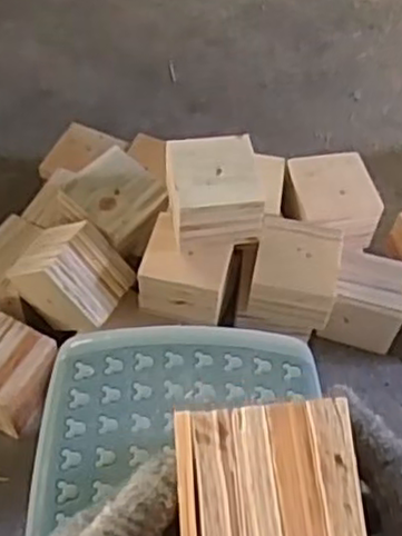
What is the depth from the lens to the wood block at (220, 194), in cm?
85.2
